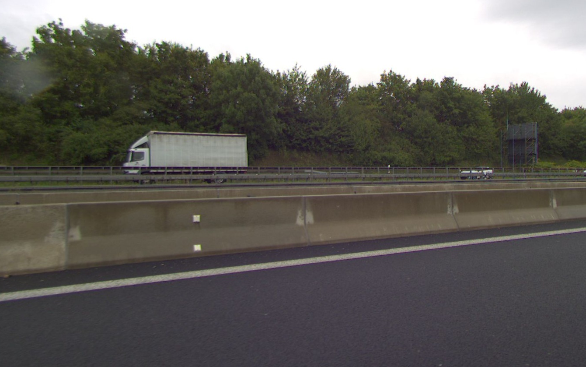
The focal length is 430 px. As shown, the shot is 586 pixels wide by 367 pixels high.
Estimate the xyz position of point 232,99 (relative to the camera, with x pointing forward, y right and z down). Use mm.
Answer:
(42056, -5806, -7849)

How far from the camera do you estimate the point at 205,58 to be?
158 feet

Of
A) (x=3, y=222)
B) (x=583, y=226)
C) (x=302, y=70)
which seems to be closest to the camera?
(x=3, y=222)

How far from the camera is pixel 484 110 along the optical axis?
200 ft

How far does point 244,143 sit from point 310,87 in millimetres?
18607

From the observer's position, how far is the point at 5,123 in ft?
122

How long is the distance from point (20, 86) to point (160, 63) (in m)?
12.1

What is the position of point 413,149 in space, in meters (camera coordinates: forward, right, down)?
(54.77, 15.79, -4.27)

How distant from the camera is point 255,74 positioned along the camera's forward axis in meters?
42.9

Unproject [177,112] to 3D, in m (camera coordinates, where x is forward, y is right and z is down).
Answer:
(44.44, -11.57, -6.97)

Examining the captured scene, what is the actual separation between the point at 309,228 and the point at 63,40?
43.6 meters

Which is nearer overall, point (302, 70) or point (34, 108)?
point (34, 108)

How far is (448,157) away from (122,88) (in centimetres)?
4194

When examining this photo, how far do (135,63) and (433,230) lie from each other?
42.0 metres

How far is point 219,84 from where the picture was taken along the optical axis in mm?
42430

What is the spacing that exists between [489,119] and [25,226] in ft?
213

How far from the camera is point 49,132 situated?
129 ft

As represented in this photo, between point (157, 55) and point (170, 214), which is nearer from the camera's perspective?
point (170, 214)

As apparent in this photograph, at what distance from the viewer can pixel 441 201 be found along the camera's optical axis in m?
8.91

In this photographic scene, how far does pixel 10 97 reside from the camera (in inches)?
1490

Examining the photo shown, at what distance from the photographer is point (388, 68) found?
60718mm

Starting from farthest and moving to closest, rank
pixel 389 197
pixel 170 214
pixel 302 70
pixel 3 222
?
pixel 302 70
pixel 389 197
pixel 170 214
pixel 3 222

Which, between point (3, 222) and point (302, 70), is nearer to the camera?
point (3, 222)
